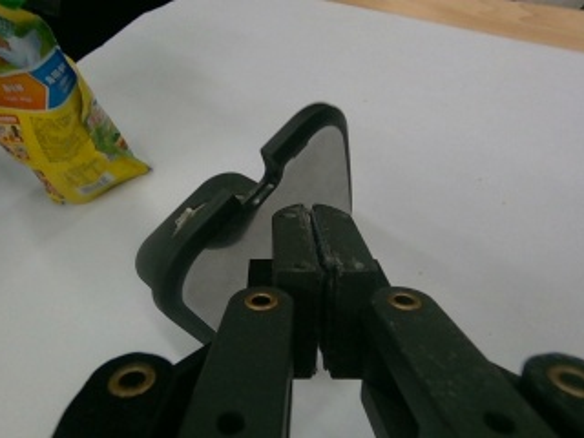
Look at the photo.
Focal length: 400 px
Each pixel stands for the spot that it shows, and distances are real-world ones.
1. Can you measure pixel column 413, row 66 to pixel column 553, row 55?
The segment joining pixel column 413, row 66 and pixel column 553, row 55 has a length of 105 millimeters.
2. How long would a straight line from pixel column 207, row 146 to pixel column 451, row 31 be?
Measured point to point, pixel column 207, row 146 and pixel column 451, row 31 are 247 millimeters apart.
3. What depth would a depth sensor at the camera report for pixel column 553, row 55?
Measured from the camera, pixel column 553, row 55 is 316 millimeters away.
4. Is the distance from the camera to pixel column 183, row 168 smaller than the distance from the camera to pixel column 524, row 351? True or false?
False.
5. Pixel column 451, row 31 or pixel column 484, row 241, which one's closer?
Of pixel column 484, row 241 and pixel column 451, row 31, the shallower in depth is pixel column 484, row 241.
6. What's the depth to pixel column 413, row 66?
The camera sees pixel column 413, row 66 at a depth of 351 millimeters.
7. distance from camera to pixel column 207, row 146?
The camera is separated from pixel column 207, row 146 by 359 millimeters.
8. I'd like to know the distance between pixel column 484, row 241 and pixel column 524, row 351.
A string stretched from pixel column 484, row 241 to pixel column 524, row 351 would measure 66 millimeters.
